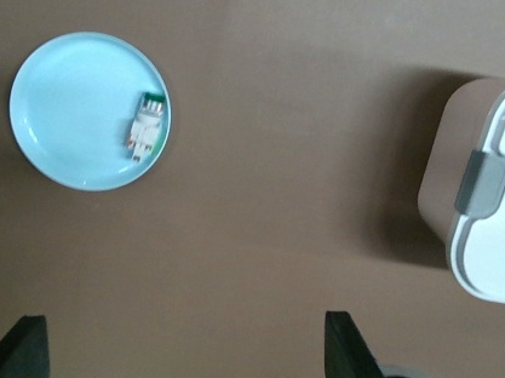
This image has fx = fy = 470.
If I'm looking through this camera, how far away is the light blue plate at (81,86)? Use a full sentence.
The camera sees the light blue plate at a depth of 54.9cm.
With depth held fixed, what translation aligns the gripper with the light blue plate? Use a full sentence.
You point straight at the light blue plate after moving 15.1cm to the left and 9.8cm up.
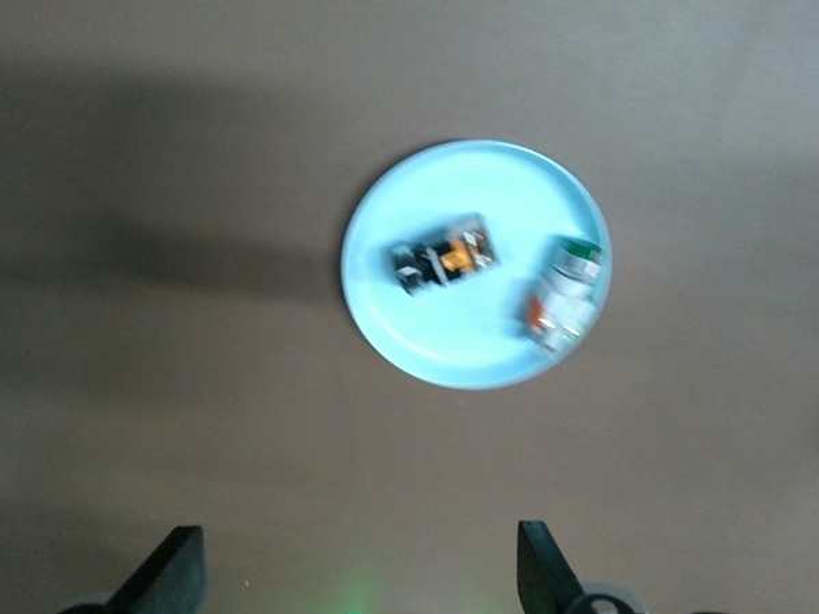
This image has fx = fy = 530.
If I'm looking through this camera, how far away is the light blue plate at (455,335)? Use a full sentence.
The camera sees the light blue plate at a depth of 41.5cm.
With depth held fixed, what translation aligns the gripper with the light blue plate? Use a full sentence.
You point straight at the light blue plate after moving 5.5cm to the right and 3.9cm up.
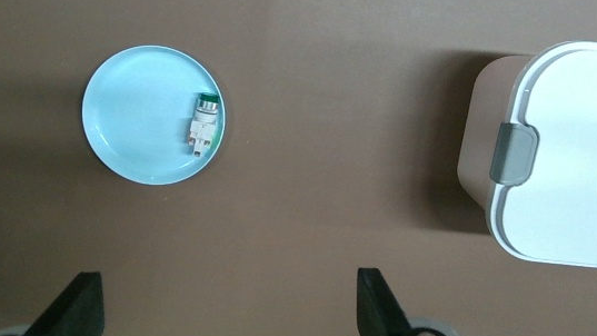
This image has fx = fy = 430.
If I'm looking through this camera, how far away is the light blue plate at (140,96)? Use a full sentence.
The camera sees the light blue plate at a depth of 56.8cm.
With depth held fixed, what translation aligns the gripper with the light blue plate? Use a full sentence.
You point straight at the light blue plate after moving 14.7cm to the left and 5.4cm up.
